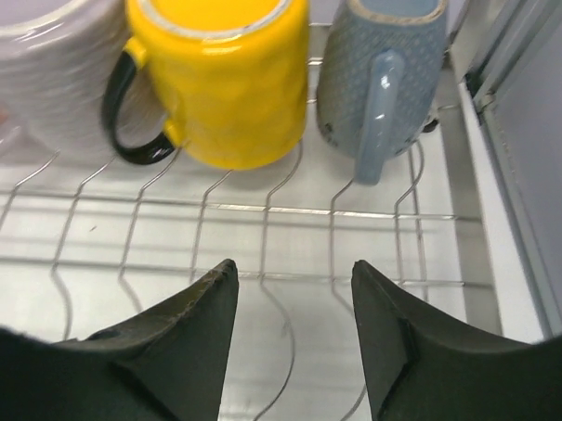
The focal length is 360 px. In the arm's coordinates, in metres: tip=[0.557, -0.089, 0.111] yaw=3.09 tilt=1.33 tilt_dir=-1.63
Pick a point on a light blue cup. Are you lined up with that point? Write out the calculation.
Light blue cup: pixel (386, 44)
Going straight down, the gripper lands at: (296, 313)
Offset right in the image: about 0.039 m
Offset up in the image: about 0.085 m
Image right, in the arm's axes = (cos(yaw), sin(yaw)) = (cos(3.09), sin(3.09)) = (-0.999, 0.052)
Image up, in the arm's axes = (-sin(yaw), cos(yaw)) = (-0.052, -0.999)
Move = offset right * image right + offset up * image up = 0.039 * (-0.999, 0.052) + 0.085 * (-0.052, -0.999) = (-0.043, -0.083) m
Goal = tip + move = (0.557, -0.089) + (-0.043, -0.083) = (0.514, -0.172) m
Distance to move = sqrt((-0.043)^2 + (-0.083)^2) = 0.093 m
Lined up (within 0.02 m)? 0.093 >= 0.02, so no
